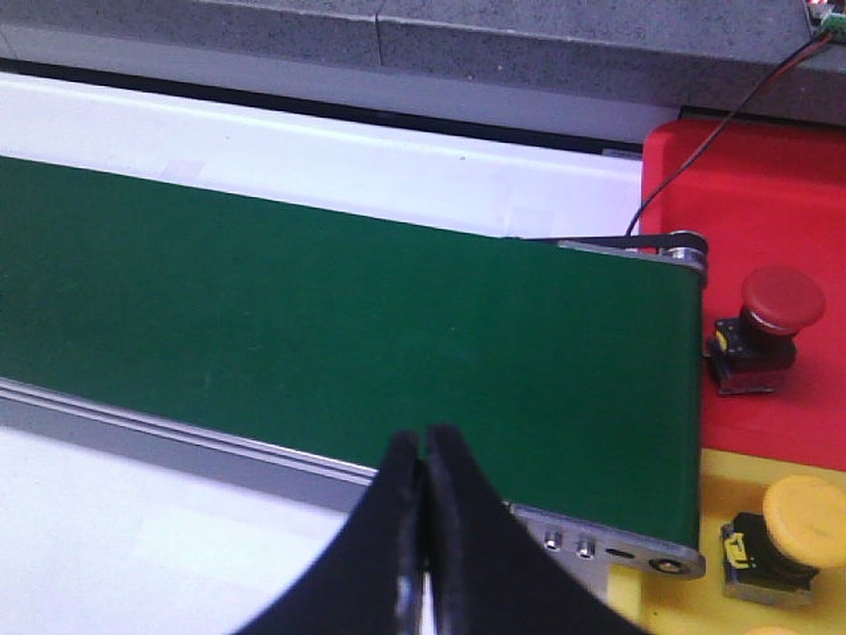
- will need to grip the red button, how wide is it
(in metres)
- Approximately 0.037 m.
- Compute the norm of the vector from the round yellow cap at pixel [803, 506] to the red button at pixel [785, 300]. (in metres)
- Approximately 0.105 m.
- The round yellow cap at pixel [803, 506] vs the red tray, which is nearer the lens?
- The round yellow cap.
